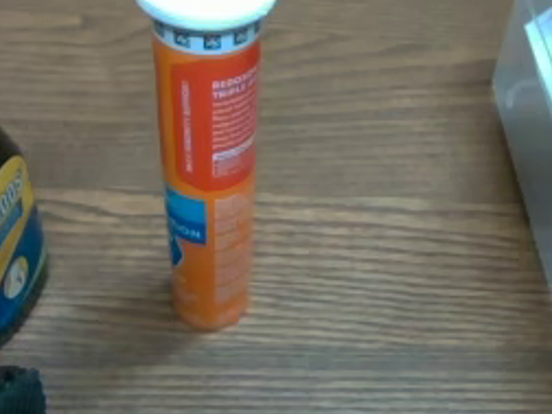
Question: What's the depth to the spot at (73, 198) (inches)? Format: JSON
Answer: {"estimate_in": 11.9}

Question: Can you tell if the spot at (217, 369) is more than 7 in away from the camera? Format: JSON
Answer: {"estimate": true}

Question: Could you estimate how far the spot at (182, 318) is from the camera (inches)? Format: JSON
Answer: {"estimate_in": 10.4}

